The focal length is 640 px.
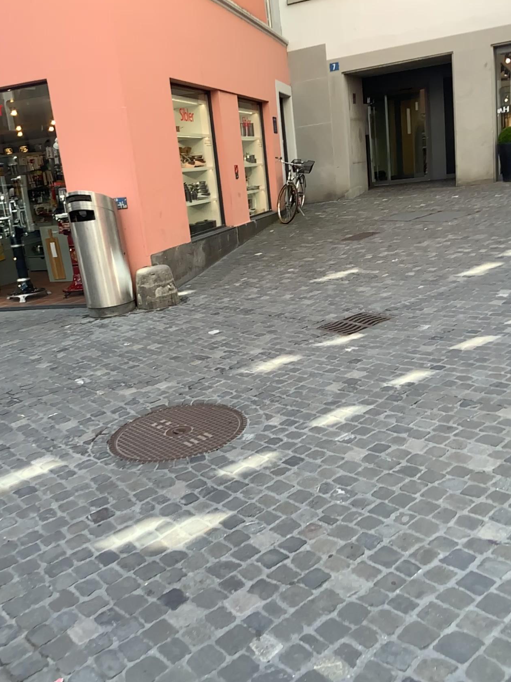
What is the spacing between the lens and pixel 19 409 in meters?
4.24

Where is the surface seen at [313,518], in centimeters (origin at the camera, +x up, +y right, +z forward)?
(-68, 22, 249)

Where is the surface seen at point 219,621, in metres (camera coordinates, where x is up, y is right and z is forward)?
(-0.87, -0.11, 2.00)

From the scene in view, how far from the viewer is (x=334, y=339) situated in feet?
15.7

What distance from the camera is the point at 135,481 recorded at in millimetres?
3003

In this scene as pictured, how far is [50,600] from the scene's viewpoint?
2234mm

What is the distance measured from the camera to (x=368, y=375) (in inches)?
155

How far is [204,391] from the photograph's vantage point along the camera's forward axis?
13.5 feet

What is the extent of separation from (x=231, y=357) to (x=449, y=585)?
114 inches

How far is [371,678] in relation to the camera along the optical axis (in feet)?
5.58

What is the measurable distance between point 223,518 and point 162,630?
638 mm

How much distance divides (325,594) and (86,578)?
34.3 inches

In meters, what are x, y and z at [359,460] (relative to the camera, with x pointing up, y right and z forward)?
(-0.53, 0.46, 2.88)

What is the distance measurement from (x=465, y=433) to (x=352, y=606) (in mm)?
1256

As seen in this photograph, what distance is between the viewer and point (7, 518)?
112 inches

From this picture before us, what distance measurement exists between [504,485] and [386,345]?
6.65 ft

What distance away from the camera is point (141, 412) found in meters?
3.88

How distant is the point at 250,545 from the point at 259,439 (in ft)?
3.03
